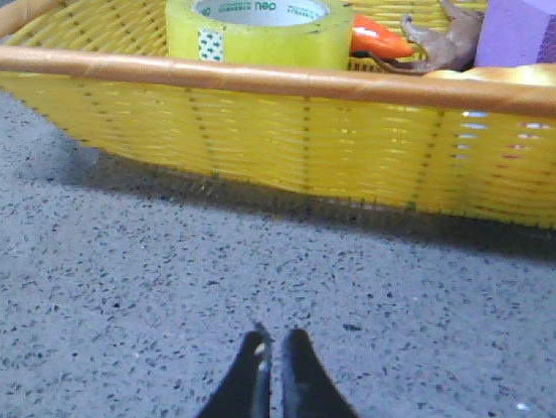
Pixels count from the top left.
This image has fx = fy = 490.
**Which side of the orange carrot is the midpoint between the orange carrot and the tape, right or left?
1) left
2) right**
1

**Before grasping, the arm should get the orange carrot into the image centre. Should the camera yaw right or left?
1) left
2) right**
2

**Once the picture is given a quarter turn to the left, is the purple block at column 525, row 32 positioned higher or lower than the tape?
1) higher
2) lower**
1

